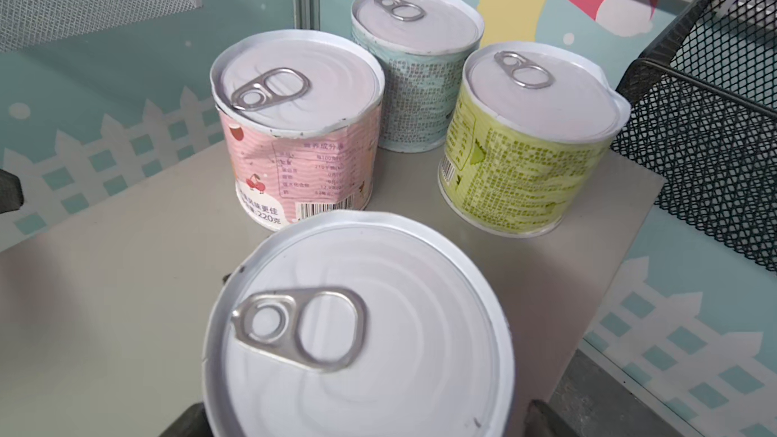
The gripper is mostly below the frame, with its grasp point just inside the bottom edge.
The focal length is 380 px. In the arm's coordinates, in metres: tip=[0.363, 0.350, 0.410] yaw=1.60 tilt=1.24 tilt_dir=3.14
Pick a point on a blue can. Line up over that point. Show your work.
Blue can: at (358, 382)
Where the gripper would land: (364, 429)
Offset right in the image ≈ -0.003 m
Offset up in the image ≈ 0.006 m
Image right, in the arm's axes = (cos(yaw), sin(yaw)) = (cos(1.60), sin(1.60)) = (-0.029, 1.000)
Image up, in the arm's axes = (-sin(yaw), cos(yaw)) = (-1.000, -0.029)
Move = offset right × image right + offset up × image up = -0.003 × (-0.029, 1.000) + 0.006 × (-1.000, -0.029) = (-0.006, -0.003) m
Goal = tip + move = (0.363, 0.350) + (-0.006, -0.003) = (0.357, 0.347) m
Length of the move = √((-0.006)² + (-0.003)²) = 0.007 m
Lined up already (within 0.02 m)? 0.007 < 0.02, so yes
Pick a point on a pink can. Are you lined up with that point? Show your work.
Pink can: at (299, 125)
Where the gripper would land: (364, 429)
Offset right in the image ≈ -0.027 m
Offset up in the image ≈ 0.098 m
Image right, in the arm's axes = (cos(yaw), sin(yaw)) = (cos(1.60), sin(1.60)) = (-0.029, 1.000)
Image up, in the arm's axes = (-sin(yaw), cos(yaw)) = (-1.000, -0.029)
Move = offset right × image right + offset up × image up = -0.027 × (-0.029, 1.000) + 0.098 × (-1.000, -0.029) = (-0.097, -0.030) m
Goal = tip + move = (0.363, 0.350) + (-0.097, -0.030) = (0.266, 0.320) m
Length of the move = √((-0.097)² + (-0.030)²) = 0.102 m
Lined up (within 0.02 m)? 0.102 ≥ 0.02, so no
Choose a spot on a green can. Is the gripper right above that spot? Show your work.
Green can: at (532, 136)
Where the gripper would land: (364, 429)
Offset right in the image ≈ 0.067 m
Offset up in the image ≈ 0.099 m
Image right, in the arm's axes = (cos(yaw), sin(yaw)) = (cos(1.60), sin(1.60)) = (-0.029, 1.000)
Image up, in the arm's axes = (-sin(yaw), cos(yaw)) = (-1.000, -0.029)
Move = offset right × image right + offset up × image up = 0.067 × (-0.029, 1.000) + 0.099 × (-1.000, -0.029) = (-0.101, 0.064) m
Goal = tip + move = (0.363, 0.350) + (-0.101, 0.064) = (0.262, 0.414) m
Length of the move = √((-0.101)² + 0.064²) = 0.120 m
Lined up (within 0.02 m)? 0.120 ≥ 0.02, so no
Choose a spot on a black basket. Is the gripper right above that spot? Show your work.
Black basket: at (772, 154)
Where the gripper would land: (364, 429)
Offset right in the image ≈ 0.216 m
Offset up in the image ≈ 0.128 m
Image right, in the arm's axes = (cos(yaw), sin(yaw)) = (cos(1.60), sin(1.60)) = (-0.029, 1.000)
Image up, in the arm's axes = (-sin(yaw), cos(yaw)) = (-1.000, -0.029)
Move = offset right × image right + offset up × image up = 0.216 × (-0.029, 1.000) + 0.128 × (-1.000, -0.029) = (-0.134, 0.212) m
Goal = tip + move = (0.363, 0.350) + (-0.134, 0.212) = (0.229, 0.562) m
Length of the move = √((-0.134)² + 0.212²) = 0.251 m
Lined up (within 0.02 m)? 0.251 ≥ 0.02, so no
